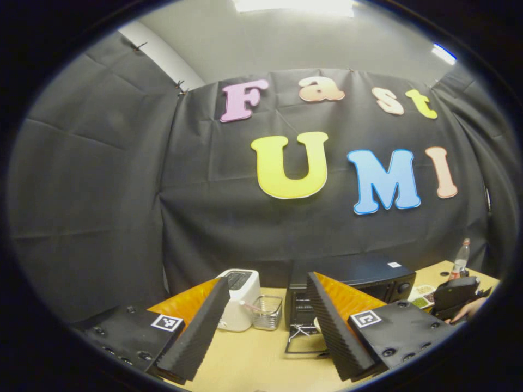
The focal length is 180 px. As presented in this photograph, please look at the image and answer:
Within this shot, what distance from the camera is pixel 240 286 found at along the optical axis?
44.0 centimetres

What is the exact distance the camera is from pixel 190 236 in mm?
771

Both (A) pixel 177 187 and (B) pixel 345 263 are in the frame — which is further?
(A) pixel 177 187

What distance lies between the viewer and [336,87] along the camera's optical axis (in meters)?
0.779

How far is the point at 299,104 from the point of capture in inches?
31.73

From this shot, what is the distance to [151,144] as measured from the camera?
2.445 ft

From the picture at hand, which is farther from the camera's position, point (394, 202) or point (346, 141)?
point (346, 141)

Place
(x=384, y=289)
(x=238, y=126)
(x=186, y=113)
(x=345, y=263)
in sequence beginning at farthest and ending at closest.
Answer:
(x=186, y=113), (x=238, y=126), (x=345, y=263), (x=384, y=289)

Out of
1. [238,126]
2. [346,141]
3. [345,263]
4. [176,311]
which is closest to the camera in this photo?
[176,311]

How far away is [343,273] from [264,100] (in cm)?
100.7

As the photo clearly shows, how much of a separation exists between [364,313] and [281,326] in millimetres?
525

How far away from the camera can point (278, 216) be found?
71.8 centimetres

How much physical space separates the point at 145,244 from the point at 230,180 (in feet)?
1.717

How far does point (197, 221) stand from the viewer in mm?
766

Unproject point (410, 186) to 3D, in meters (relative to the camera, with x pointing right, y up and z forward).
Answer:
(0.709, 0.057, 0.602)

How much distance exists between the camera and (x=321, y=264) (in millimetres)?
512

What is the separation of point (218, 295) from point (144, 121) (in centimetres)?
101.4

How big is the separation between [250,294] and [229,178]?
0.555 m

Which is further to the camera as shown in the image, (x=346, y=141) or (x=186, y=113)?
(x=186, y=113)

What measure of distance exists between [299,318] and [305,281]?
0.168 meters

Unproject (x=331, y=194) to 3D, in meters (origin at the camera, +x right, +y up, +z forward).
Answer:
(0.293, 0.010, 0.689)

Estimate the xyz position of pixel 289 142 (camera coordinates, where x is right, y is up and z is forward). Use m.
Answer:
(0.131, 0.286, 0.772)

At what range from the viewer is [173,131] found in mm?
905
